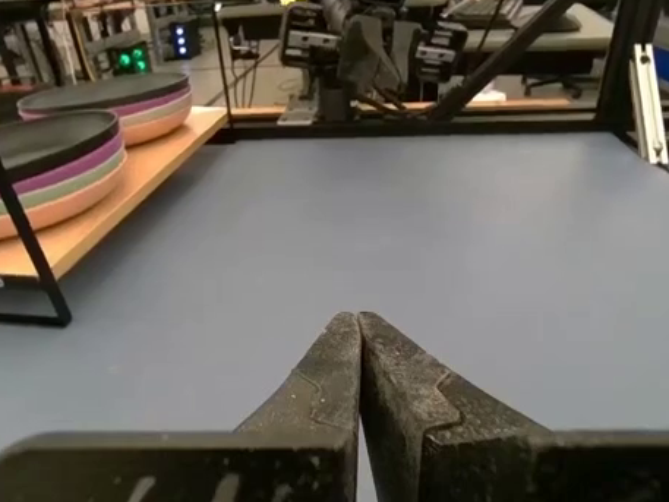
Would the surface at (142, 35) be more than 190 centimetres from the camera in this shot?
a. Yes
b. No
a
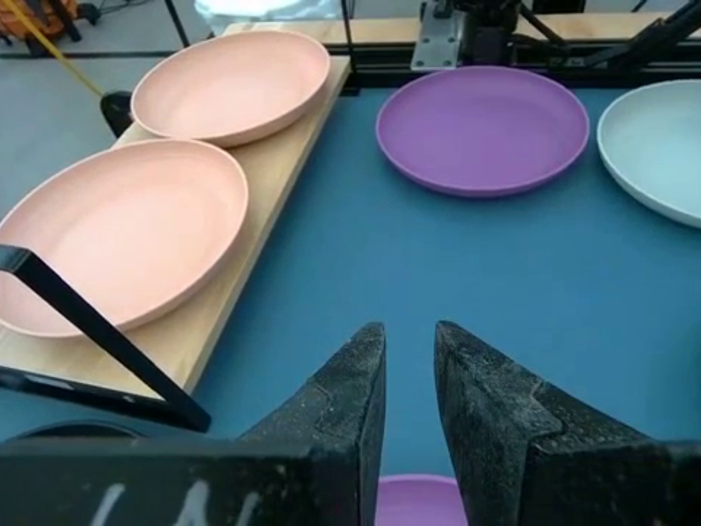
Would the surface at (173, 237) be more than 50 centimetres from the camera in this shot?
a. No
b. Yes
a
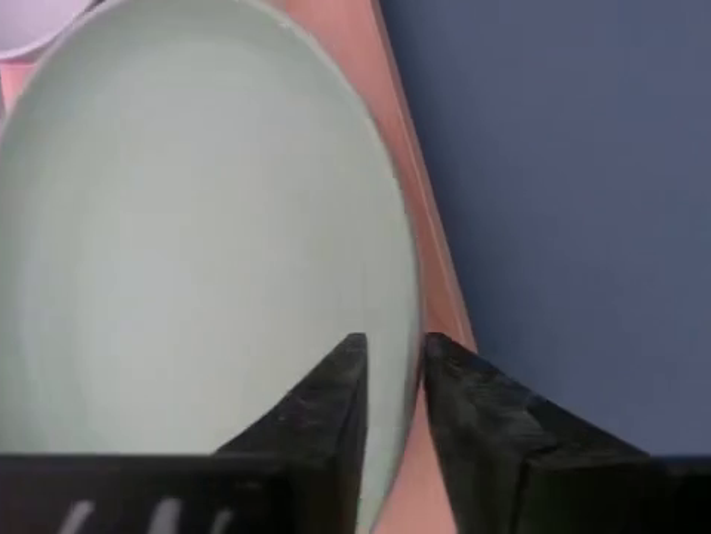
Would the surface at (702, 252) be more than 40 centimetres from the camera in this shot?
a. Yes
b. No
b
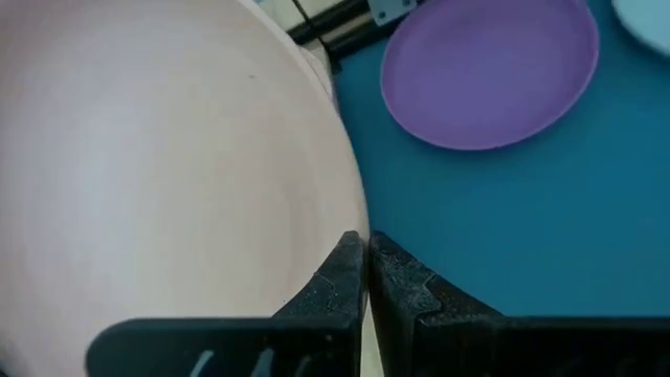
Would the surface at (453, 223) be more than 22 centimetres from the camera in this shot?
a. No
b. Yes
b
